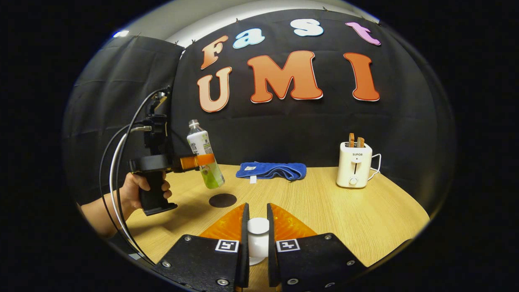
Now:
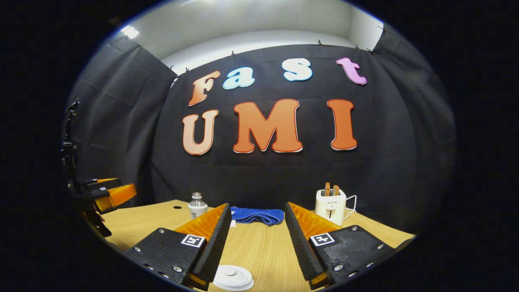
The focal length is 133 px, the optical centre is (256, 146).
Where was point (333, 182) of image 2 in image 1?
[357, 134]
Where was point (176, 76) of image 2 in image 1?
[183, 49]
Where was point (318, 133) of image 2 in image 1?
[337, 82]
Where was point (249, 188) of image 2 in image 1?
[270, 140]
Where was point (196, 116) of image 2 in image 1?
[210, 76]
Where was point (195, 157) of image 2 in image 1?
[213, 114]
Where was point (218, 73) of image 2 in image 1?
[226, 37]
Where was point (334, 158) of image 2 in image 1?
[357, 108]
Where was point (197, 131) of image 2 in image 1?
[213, 89]
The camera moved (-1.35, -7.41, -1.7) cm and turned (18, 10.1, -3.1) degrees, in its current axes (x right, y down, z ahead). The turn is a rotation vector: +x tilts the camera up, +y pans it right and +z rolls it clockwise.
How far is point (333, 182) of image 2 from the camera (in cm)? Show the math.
In image 1: (357, 134)
Lens distortion: too large to triangulate
Depth ≈ 55.8 cm
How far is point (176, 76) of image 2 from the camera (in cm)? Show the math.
In image 1: (183, 49)
Lens distortion: too large to triangulate
Depth ≈ 117.1 cm
